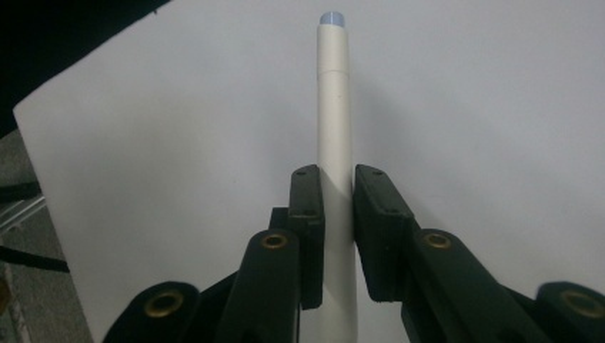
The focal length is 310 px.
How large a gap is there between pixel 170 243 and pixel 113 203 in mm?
47

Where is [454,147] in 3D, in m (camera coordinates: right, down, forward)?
(0.078, -0.012, 0.158)

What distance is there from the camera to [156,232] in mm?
169

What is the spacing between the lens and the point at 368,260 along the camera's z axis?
7.8cm

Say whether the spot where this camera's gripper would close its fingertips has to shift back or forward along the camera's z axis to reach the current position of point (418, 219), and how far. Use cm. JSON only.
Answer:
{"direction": "forward", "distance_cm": 3.5}

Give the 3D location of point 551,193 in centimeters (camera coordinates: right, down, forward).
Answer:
(11.5, 1.0, 14.2)

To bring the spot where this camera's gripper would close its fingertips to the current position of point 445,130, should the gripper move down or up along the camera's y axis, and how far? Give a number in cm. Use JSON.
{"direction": "up", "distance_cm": 2.8}

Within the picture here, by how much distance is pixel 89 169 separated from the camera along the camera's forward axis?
0.193m

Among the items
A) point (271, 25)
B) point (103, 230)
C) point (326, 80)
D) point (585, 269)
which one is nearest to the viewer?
point (326, 80)

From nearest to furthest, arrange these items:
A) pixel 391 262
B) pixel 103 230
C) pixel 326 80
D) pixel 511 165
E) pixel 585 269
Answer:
pixel 391 262 → pixel 326 80 → pixel 585 269 → pixel 511 165 → pixel 103 230

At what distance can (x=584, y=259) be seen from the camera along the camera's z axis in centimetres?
12.9

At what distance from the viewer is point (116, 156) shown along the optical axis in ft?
0.634

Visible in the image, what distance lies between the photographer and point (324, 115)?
0.319ft

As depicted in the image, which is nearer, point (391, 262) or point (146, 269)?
point (391, 262)

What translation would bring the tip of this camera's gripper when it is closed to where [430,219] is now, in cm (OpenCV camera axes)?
(5.2, 1.6, 3.4)

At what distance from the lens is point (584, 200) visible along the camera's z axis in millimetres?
138

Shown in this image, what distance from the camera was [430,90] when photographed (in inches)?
6.82

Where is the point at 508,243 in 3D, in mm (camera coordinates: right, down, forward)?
(92, 32, 137)

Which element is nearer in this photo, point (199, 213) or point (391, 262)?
point (391, 262)

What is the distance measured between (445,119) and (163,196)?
0.531ft

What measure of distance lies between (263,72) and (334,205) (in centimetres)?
13.5

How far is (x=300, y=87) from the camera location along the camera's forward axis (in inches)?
7.45

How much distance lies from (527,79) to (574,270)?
3.88 inches

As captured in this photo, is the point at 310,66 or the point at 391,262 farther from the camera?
the point at 310,66

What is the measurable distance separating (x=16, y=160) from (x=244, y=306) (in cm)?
147.7

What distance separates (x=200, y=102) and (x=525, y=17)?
0.203 meters

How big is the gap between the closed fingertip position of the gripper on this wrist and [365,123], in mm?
73
